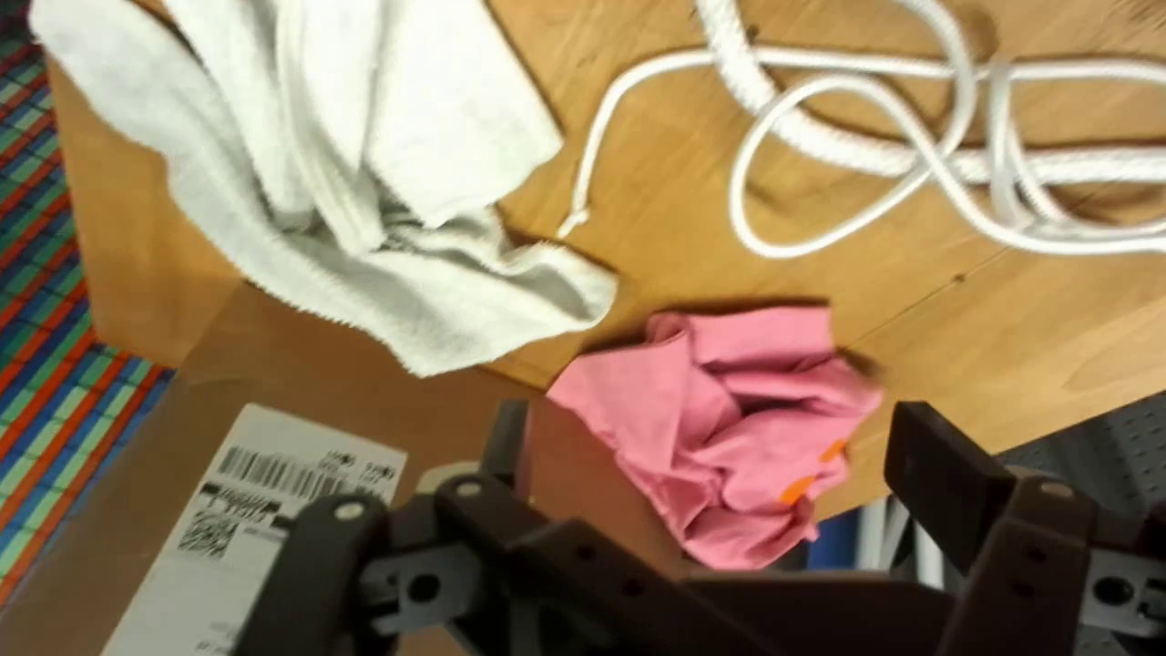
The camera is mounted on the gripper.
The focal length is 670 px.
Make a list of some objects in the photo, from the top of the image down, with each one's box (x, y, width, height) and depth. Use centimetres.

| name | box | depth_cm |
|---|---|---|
| white towel | [30, 0, 586, 375] | 30.9 |
| white rope | [559, 0, 607, 258] | 28.4 |
| cardboard box | [0, 287, 683, 369] | 43.2 |
| pink cloth | [547, 307, 335, 262] | 41.1 |

